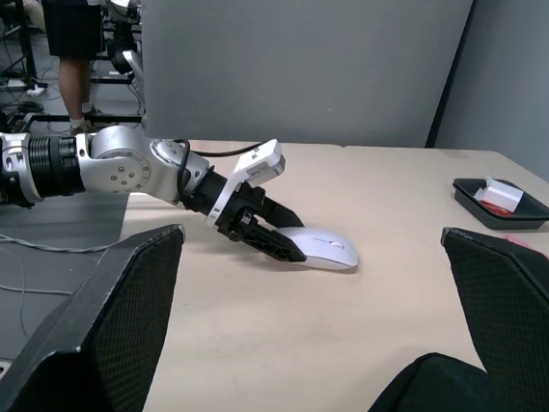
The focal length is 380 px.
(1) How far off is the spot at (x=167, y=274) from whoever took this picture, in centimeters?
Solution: 9.0
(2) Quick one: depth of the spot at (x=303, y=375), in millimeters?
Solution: 306
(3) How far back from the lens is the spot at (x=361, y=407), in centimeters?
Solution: 29.1
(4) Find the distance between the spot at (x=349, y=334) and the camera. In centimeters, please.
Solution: 35.1
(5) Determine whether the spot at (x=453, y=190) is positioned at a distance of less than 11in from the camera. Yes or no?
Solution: No
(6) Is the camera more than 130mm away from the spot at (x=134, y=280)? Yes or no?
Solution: No
